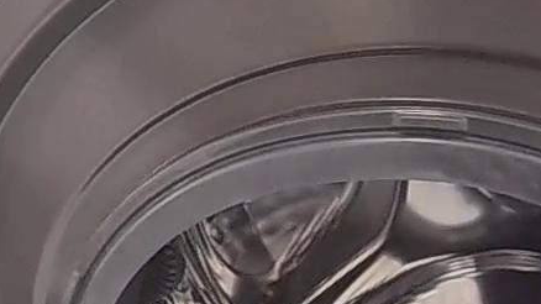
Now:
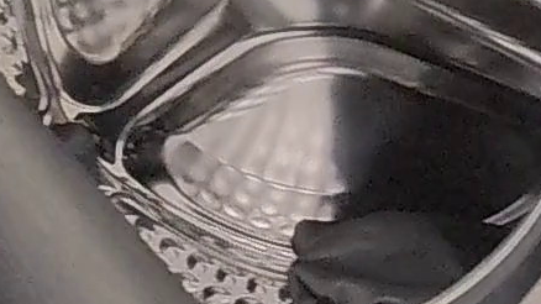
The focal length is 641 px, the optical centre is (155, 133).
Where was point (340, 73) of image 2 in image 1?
[493, 274]
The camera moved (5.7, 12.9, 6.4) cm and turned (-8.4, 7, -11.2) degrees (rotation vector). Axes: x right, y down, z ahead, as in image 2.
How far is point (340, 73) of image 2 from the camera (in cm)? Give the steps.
Match in image 1: (493, 274)
Lens distortion: too large to triangulate
Depth ≈ 45.1 cm
